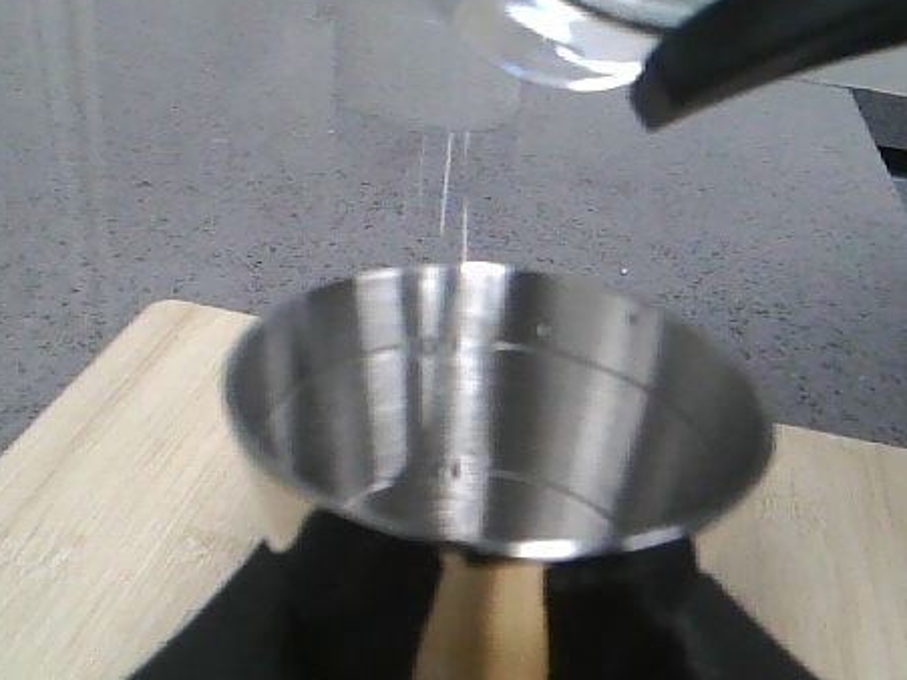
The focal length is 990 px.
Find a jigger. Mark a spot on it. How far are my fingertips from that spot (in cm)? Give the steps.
Where the fingertips would meet: pixel (470, 567), depth ≈ 11.6 cm
Jigger: pixel (493, 447), depth ≈ 10.9 cm
Ahead = object depth - fingertip depth = 10.9 - 11.6 = -0.7 cm
Right of the fingertips ≈ 0.3 cm
Down from the fingertips ≈ -1.5 cm
Straight-line distance = √(ahead² + right² + down²) = √((-0.7)² + 0.3² + (-1.5)²) = 1.7 cm
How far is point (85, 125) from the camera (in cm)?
49.7
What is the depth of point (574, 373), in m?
0.11
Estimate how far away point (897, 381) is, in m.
0.38
